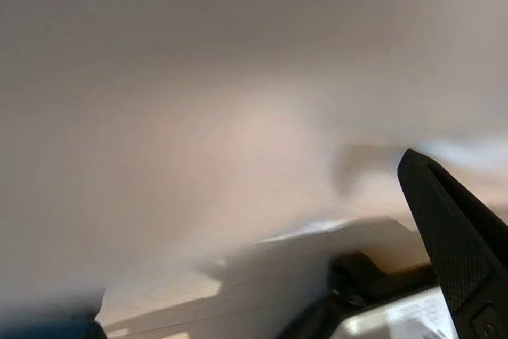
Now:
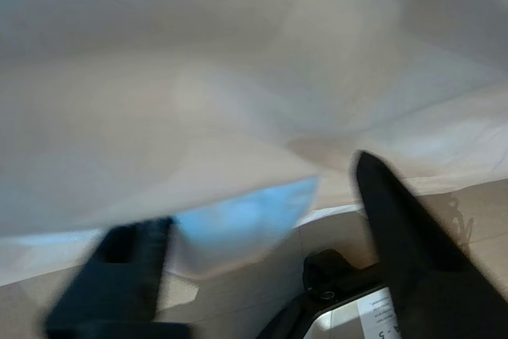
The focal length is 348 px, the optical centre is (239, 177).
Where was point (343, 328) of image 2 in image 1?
[370, 334]
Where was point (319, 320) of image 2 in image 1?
[344, 324]
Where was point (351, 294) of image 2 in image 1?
[380, 299]
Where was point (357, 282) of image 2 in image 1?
[388, 286]
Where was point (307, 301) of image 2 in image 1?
[333, 304]
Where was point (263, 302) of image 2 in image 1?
[285, 302]
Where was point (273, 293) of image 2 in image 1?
[296, 293]
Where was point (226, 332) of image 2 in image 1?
[246, 329]
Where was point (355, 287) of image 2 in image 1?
[384, 293]
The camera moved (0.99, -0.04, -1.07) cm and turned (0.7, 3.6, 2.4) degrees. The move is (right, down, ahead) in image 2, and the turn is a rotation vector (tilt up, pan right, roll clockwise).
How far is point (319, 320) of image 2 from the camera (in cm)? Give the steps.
Same point in image 1: (344, 324)
Lens distortion: small
With the camera's turn undone = (344, 324) rotated by (-0.7, -3.6, -2.4) degrees = (327, 322)
Disparity in x = 327 − 319 = 8 px, too small to triangulate
Depth ≈ 48.8 cm
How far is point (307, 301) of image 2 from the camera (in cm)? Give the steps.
Same point in image 1: (333, 304)
Lens distortion: small
With the camera's turn undone = (333, 304) rotated by (-0.7, -3.6, -2.4) degrees = (315, 303)
Disparity in x = 315 − 307 = 8 px, too small to triangulate
Depth ≈ 52.5 cm
